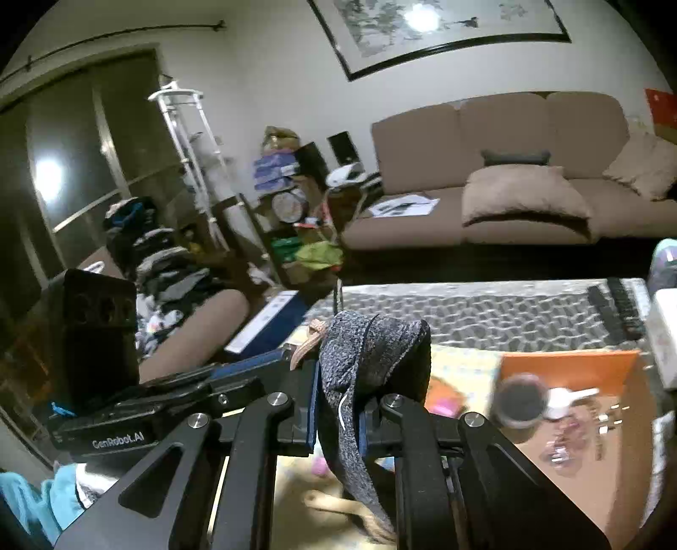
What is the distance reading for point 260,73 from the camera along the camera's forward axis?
5.476 feet

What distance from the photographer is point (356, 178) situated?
1317 millimetres

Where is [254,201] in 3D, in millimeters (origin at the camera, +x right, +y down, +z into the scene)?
(-612, -624, 1912)

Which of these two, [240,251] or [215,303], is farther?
[240,251]

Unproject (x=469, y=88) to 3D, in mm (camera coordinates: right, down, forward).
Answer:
(838, -1187, 1108)

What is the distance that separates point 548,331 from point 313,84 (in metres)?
2.076

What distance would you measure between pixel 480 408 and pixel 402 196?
1258mm

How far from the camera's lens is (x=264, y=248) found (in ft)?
4.676

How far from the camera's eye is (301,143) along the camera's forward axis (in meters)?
1.906

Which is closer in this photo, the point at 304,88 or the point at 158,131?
the point at 158,131

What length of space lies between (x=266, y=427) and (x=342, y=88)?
6.661ft

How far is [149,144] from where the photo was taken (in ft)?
4.199

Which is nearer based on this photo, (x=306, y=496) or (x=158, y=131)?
(x=306, y=496)

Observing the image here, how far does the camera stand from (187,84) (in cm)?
135.0

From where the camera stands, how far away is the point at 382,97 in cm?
142.2

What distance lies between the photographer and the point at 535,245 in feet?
2.438

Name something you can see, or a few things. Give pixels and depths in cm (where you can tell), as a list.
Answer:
- grey knitted pouch (368, 350): 8.9 cm
- orange box (571, 406)

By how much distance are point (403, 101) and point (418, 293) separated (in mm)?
1449
